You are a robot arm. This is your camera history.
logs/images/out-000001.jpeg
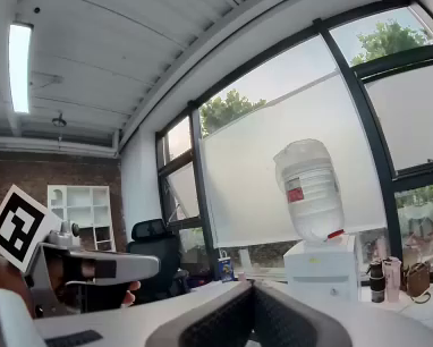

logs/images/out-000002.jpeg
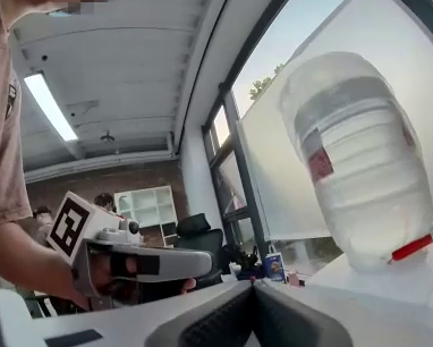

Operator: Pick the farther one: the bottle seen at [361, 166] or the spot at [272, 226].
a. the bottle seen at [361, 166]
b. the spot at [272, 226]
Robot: b.
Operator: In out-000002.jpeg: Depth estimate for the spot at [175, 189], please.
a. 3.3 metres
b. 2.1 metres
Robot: a.
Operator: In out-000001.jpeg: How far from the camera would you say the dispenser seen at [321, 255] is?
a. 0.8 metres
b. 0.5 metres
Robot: b.
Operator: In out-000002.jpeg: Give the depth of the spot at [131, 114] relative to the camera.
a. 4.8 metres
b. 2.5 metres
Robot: b.
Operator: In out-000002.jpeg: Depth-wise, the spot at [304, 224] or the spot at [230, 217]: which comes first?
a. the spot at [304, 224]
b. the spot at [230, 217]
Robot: a.
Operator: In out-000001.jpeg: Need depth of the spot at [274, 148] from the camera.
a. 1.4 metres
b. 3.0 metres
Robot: a.
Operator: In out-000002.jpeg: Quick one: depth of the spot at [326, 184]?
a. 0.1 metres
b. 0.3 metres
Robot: b.
